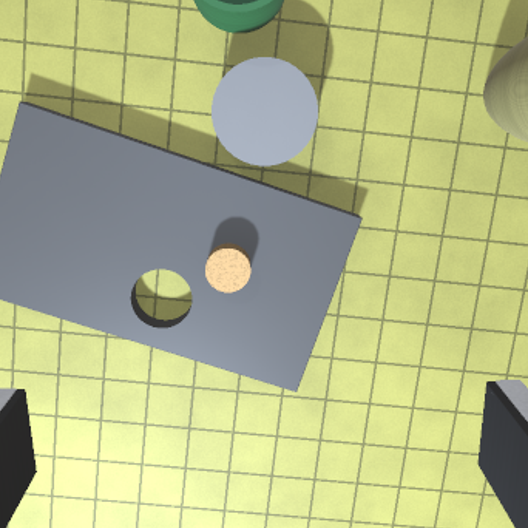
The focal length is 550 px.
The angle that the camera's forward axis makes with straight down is 14°.
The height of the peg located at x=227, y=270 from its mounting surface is 1.0 centimeters.
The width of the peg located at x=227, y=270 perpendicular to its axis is 1.9 centimeters.
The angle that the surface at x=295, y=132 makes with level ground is 0°.
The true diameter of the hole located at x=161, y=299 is 2.7 centimeters.
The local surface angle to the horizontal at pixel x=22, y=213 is 0°.
